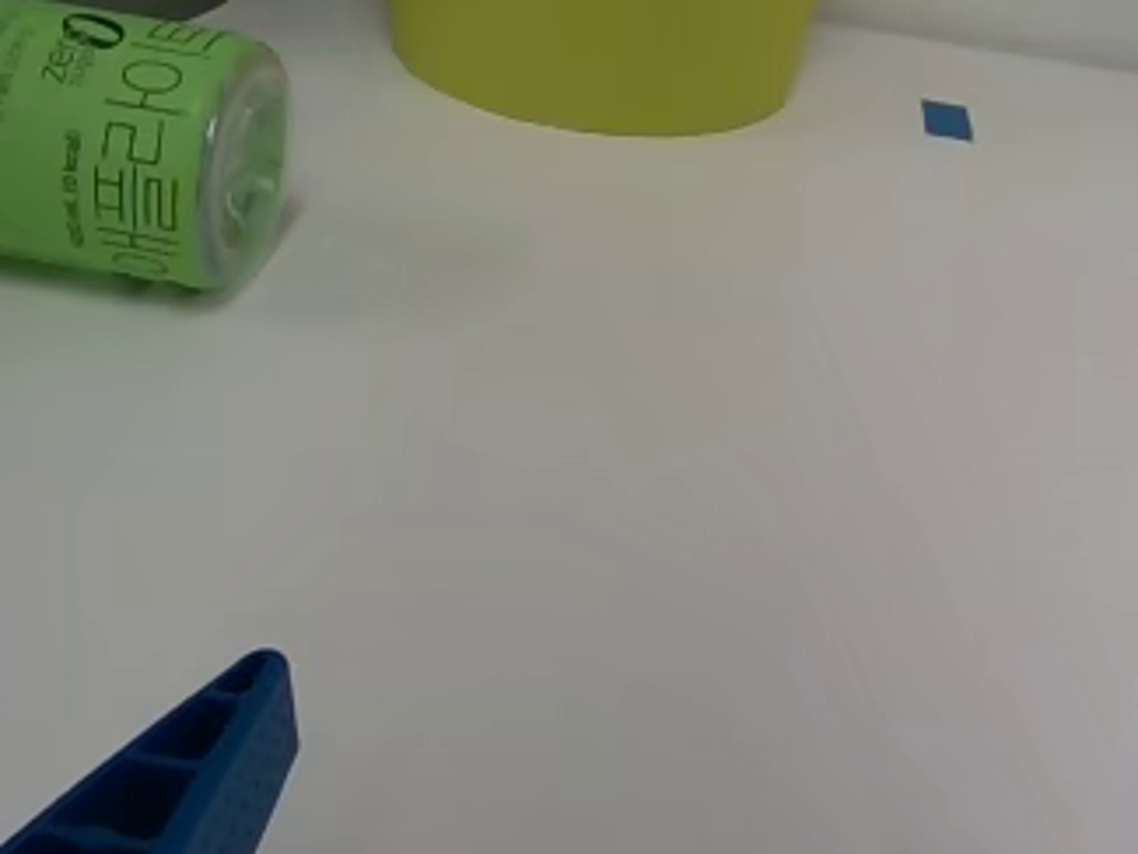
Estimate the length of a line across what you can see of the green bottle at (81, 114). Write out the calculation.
True size: about 6.1 cm
Edges: (57, 262), (99, 10)
Size in the image = sqrt((99 - 57)^2 + (262 - 10)^2) = 255 px
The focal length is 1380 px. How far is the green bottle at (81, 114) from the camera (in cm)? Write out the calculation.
Distance = focal length * true size / size in the image = 1380 * 6.1 / 255 = 33.0 cm
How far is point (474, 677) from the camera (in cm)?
24.8
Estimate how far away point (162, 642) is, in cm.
24.3
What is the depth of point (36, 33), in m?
0.316
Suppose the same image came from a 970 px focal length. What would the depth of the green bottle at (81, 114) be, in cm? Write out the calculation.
Distance = focal length * true size / size in the image = 970 * 6.1 / 255 = 23.2 cm
